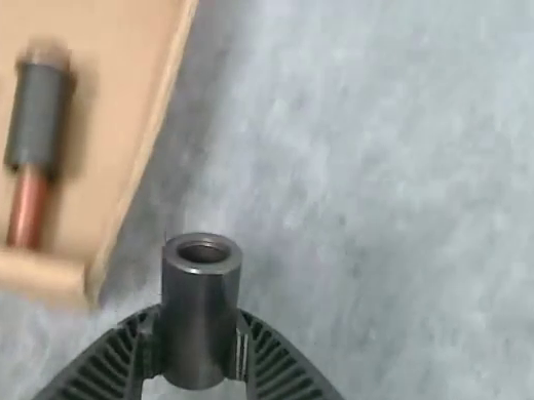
**What length does the dark sleeve at x=198, y=303 have? A rough figure will do.**
0.04 m

**Width of the dark sleeve at x=198, y=303 please. A rough figure will do.**
0.02 m

**depth of the dark sleeve at x=198, y=303
A rough figure will do.**
0.10 m

